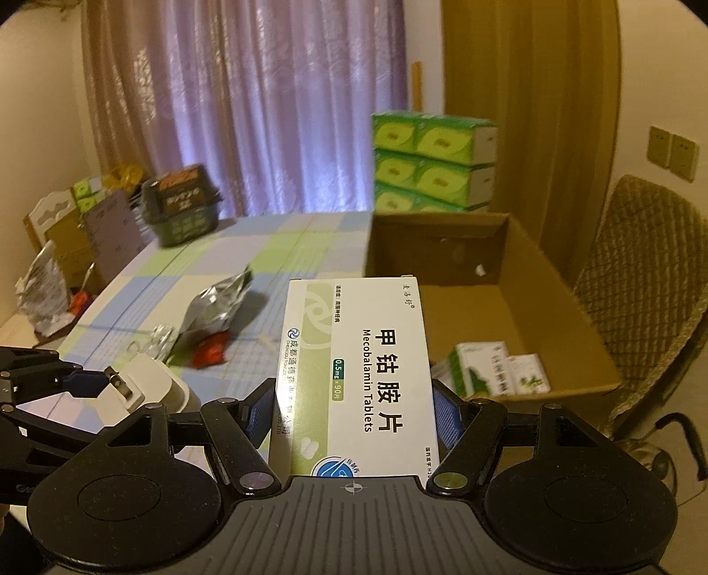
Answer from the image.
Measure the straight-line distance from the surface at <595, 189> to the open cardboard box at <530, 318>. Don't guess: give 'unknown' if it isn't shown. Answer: About 0.631m apart.
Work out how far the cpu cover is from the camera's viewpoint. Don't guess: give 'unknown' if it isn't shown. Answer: unknown
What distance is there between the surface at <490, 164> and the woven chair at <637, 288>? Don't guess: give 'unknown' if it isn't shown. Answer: ~0.434m
